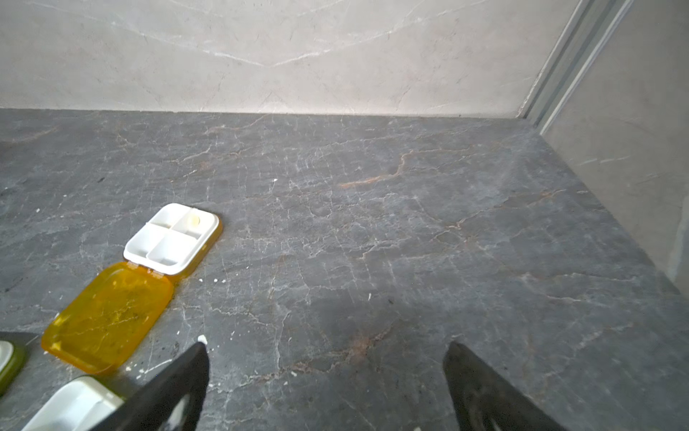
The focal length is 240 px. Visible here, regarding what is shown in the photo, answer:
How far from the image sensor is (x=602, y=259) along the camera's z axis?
0.228 m

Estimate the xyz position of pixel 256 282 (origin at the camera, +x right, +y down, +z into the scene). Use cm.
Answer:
(-6.7, 5.5, 21.4)

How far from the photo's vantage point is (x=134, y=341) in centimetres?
18.0

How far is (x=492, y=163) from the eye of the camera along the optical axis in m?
0.322

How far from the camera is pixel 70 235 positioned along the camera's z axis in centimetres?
24.9

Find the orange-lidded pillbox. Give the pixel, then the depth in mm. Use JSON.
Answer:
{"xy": [171, 239], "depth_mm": 222}

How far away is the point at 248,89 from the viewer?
0.405 m

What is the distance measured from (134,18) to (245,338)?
0.460m

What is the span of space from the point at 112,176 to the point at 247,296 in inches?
10.17

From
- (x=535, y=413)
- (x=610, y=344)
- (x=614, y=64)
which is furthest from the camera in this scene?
(x=614, y=64)

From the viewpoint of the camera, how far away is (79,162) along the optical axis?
0.327m

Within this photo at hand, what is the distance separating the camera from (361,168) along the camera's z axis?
0.315 m

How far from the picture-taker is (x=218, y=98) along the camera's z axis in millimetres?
421

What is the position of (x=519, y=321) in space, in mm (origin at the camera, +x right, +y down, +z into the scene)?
(150, 78, 193)

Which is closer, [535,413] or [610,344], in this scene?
[535,413]

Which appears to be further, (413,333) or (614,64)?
(614,64)

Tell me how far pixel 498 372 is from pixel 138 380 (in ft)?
0.829

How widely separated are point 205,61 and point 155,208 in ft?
0.820
